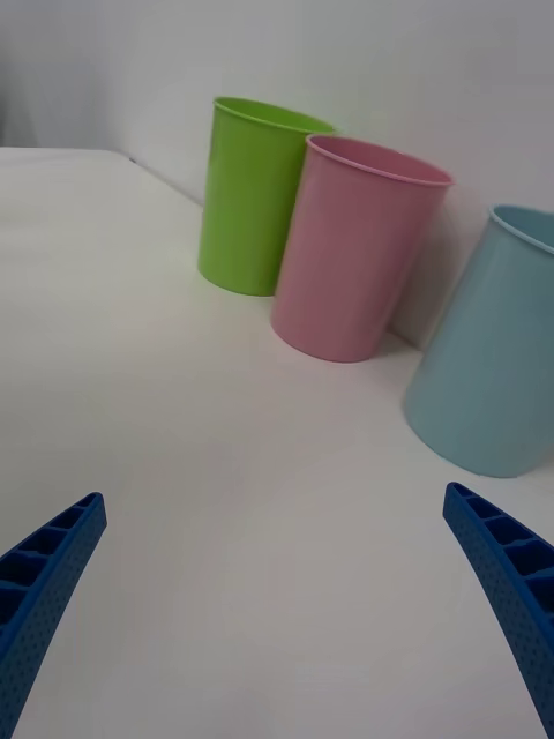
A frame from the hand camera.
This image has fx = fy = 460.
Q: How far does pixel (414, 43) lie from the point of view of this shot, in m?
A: roughly 0.514 meters
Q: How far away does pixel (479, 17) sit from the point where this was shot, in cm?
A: roughly 46.5 centimeters
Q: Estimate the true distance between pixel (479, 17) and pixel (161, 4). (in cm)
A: roughly 57.6 centimeters
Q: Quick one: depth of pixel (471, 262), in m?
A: roughly 0.417 meters
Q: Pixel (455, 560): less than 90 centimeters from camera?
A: yes
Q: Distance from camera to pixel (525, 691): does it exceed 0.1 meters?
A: yes
